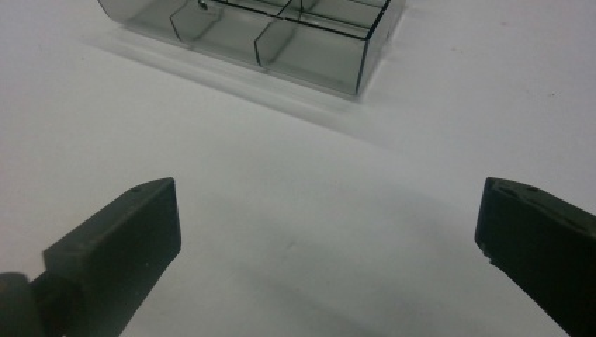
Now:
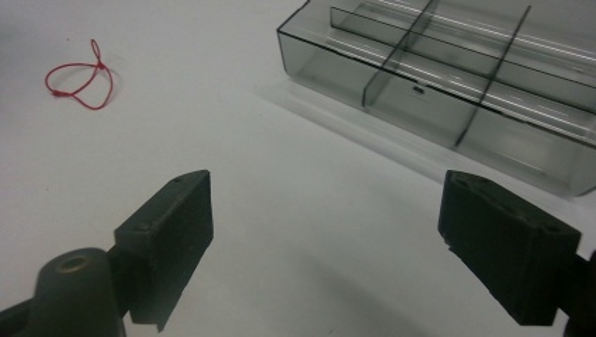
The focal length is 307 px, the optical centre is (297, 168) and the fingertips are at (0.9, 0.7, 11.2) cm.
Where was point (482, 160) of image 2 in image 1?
[290, 79]
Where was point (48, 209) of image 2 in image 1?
out of view
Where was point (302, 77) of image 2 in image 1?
[133, 23]
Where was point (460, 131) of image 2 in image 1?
[271, 53]
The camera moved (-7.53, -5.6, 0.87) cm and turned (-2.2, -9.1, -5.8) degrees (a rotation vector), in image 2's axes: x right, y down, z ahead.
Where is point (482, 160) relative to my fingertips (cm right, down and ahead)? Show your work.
Match in image 1: (290, 79)
Lens distortion: small
Without the rotation = (290, 79) rotated by (2.2, 9.1, 5.8) degrees = (349, 67)
Parallax in x = 349 - 482 = -133 px
Pixels from centre = 349 - 297 = 52 px
Depth = (focal length × move right - pixels from centre × move ahead) / parallax = (307 × (-7.53) - 52 × 0.87) / (-133) = (-2311.71 - 45.24) / (-133) = -2356.95 / (-133) = 17.7 cm
Right of the camera = (x - centre x) × depth / focal length = (482 - 297) × 17.7 / 307 = 10.7 cm
Down from the camera = (y - centre y) × depth / focal length = (160 - 168) × 17.7 / 307 = -0.5 cm
Offset = (right, down, depth) - fingertips = (10.7, -0.5, 17.7) - (0.9, 0.7, 11.2) = (9.8, -1.2, 6.5) cm
If I closed now, would that point be between the fingertips? no
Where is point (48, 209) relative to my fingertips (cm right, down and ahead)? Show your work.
Match in image 1: out of view, so can't triangulate
Estimated depth ≈ 18.4 cm
Right of the camera ≈ -15.1 cm
Down from the camera ≈ 2.5 cm
Offset = (right, down, depth) - fingertips = (-15.1, 2.5, 18.4) - (0.9, 0.7, 11.2) = (-16.0, 1.8, 7.2) cm
If I closed now, would that point be between the fingertips? no
